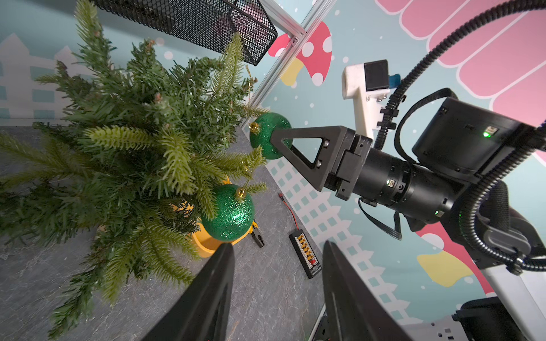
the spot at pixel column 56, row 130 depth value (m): 0.223
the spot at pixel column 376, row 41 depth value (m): 0.578
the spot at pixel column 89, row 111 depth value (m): 0.157
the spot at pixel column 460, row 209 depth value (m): 0.186
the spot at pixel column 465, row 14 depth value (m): 0.466
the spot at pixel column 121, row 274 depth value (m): 0.183
